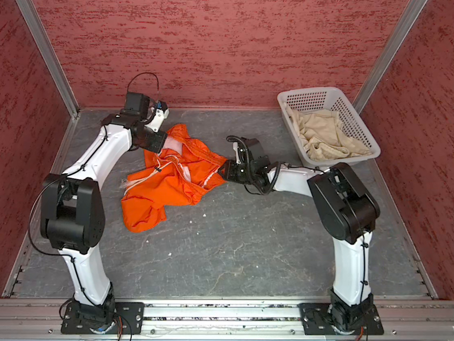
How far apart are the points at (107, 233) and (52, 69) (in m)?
0.627
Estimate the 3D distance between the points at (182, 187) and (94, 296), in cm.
42.4
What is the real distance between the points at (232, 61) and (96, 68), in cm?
51.6
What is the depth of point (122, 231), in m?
0.906
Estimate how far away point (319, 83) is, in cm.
117.0
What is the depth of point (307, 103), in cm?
120.6
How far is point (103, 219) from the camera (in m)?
0.551
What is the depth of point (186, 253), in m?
0.866
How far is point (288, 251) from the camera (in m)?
0.869
